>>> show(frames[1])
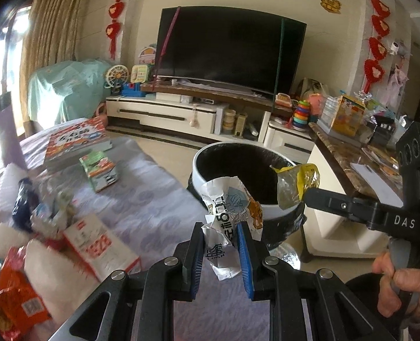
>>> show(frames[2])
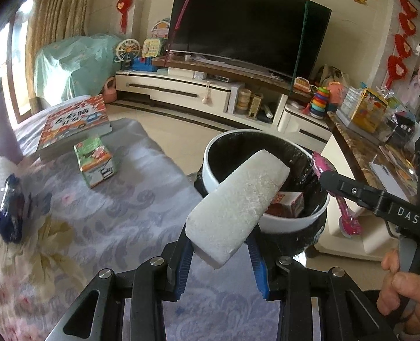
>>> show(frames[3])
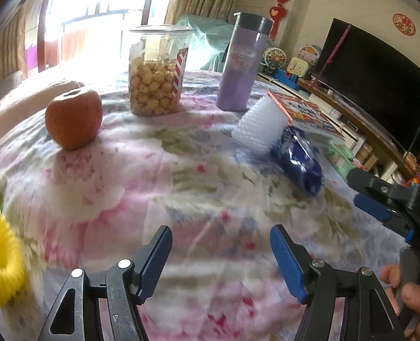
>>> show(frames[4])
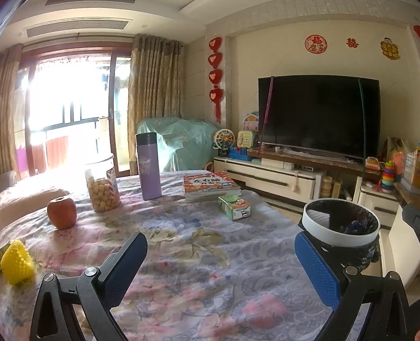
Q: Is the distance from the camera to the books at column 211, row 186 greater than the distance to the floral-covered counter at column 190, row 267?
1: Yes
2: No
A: 1: Yes
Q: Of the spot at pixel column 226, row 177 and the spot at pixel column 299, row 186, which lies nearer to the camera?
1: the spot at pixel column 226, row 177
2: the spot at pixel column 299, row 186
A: 1: the spot at pixel column 226, row 177
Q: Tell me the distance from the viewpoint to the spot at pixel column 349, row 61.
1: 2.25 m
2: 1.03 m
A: 2: 1.03 m
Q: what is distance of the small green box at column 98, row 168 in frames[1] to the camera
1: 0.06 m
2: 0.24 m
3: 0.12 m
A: 2: 0.24 m
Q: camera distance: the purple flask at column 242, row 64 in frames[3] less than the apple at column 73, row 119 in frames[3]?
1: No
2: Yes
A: 1: No
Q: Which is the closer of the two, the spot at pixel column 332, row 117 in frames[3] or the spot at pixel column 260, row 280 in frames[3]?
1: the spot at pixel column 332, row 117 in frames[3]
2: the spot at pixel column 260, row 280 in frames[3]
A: 2: the spot at pixel column 260, row 280 in frames[3]
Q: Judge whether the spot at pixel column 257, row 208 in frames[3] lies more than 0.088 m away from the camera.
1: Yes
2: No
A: 1: Yes
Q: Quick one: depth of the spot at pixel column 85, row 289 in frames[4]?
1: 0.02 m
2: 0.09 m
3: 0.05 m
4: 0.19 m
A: 3: 0.05 m
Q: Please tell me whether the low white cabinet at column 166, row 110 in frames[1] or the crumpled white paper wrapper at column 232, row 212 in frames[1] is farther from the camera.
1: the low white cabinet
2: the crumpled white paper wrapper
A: 1: the low white cabinet
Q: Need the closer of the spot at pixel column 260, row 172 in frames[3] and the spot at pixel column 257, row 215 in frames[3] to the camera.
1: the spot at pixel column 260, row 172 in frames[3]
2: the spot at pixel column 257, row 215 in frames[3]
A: 2: the spot at pixel column 257, row 215 in frames[3]
